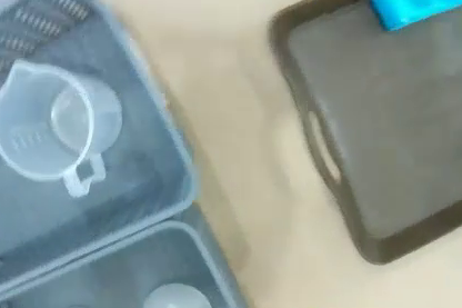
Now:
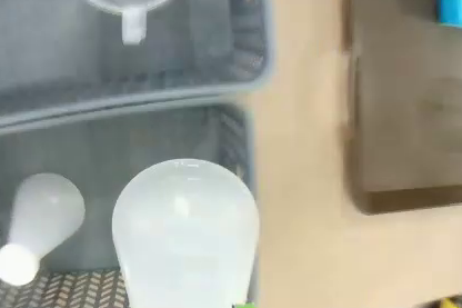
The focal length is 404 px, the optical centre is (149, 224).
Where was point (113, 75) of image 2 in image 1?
[96, 212]
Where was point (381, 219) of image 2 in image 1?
[403, 261]
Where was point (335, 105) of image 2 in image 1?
[313, 166]
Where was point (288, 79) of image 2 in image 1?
[255, 161]
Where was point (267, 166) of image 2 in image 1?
[266, 249]
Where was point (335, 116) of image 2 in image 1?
[317, 177]
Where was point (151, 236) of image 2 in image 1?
out of view
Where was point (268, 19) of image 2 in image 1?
[176, 136]
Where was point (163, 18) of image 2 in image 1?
[119, 148]
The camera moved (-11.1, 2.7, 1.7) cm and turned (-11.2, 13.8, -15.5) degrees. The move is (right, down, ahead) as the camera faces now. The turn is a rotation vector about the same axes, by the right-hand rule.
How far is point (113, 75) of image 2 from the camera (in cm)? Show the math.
In image 1: (96, 212)
Lens distortion: too large to triangulate
Depth by eye ≈ 40.1 cm
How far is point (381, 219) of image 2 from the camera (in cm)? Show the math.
In image 1: (403, 261)
Lens distortion: too large to triangulate
Depth by eye ≈ 46.6 cm
